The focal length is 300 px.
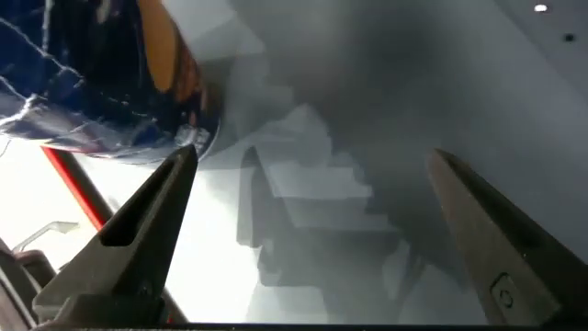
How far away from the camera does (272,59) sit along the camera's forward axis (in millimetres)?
210

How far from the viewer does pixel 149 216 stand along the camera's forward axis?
3.29 inches

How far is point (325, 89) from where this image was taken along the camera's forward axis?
0.686 ft

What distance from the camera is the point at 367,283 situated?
18.9cm

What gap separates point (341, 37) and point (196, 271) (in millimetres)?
187

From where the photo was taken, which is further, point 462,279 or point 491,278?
point 462,279

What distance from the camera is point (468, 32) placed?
0.22 meters

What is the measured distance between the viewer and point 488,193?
93 millimetres

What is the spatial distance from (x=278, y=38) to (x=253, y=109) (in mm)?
57

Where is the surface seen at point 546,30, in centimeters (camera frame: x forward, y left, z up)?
(20.5, -17.6, 9.3)

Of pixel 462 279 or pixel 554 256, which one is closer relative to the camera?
pixel 554 256

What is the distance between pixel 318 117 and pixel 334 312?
0.412ft

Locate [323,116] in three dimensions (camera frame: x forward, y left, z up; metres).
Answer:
(0.206, -0.022, 0.033)

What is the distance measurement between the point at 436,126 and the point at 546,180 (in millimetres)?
85

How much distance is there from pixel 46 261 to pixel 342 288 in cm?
18.6

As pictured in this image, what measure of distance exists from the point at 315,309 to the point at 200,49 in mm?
188

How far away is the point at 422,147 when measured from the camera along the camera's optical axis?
0.678 ft

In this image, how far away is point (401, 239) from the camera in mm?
195

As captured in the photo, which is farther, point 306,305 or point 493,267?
point 306,305

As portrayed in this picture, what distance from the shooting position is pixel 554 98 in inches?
8.47

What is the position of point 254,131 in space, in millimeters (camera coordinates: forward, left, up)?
(201, 25, 22)

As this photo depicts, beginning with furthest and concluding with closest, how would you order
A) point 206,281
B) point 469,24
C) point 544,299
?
point 469,24 > point 206,281 > point 544,299

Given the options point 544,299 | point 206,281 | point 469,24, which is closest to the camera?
point 544,299
